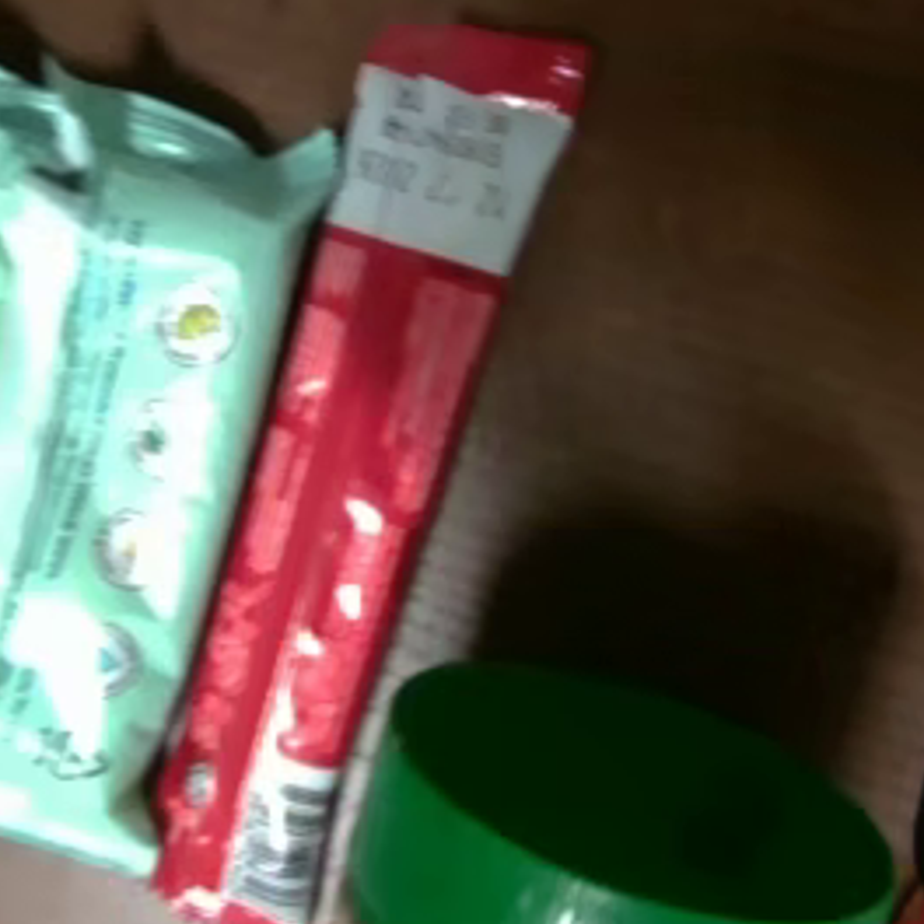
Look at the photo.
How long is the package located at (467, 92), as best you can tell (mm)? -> 153
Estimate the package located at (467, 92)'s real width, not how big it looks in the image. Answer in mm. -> 27
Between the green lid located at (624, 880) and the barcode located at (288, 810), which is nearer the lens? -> green lid
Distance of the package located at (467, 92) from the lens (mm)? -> 167
